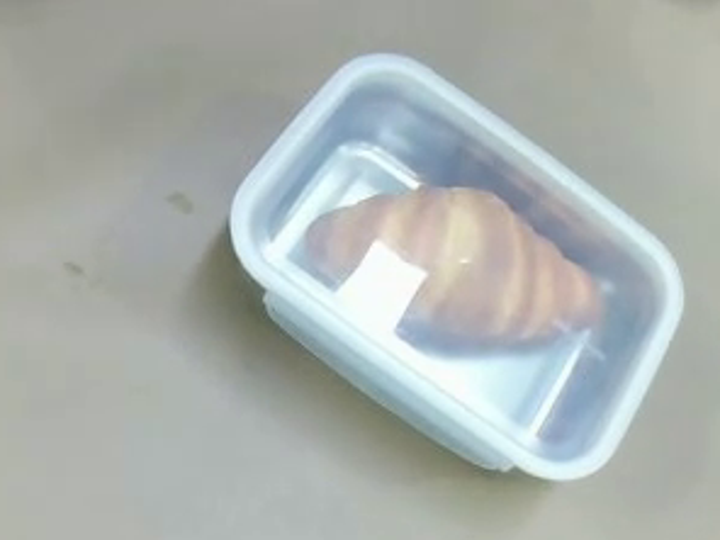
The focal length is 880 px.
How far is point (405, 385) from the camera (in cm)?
36.8
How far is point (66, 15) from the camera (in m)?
0.420
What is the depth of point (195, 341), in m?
0.395
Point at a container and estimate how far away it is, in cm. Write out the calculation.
Location: (424, 246)
Opposite edges: (276, 145), (639, 403)
Size in the image = √((639 − 276)² + (403 − 145)²) = 445 px
Actual size ≈ 19.3 cm
Distance = focal length × actual size ÷ size in the image = 880 × 19.3 ÷ 445 = 38.2 cm
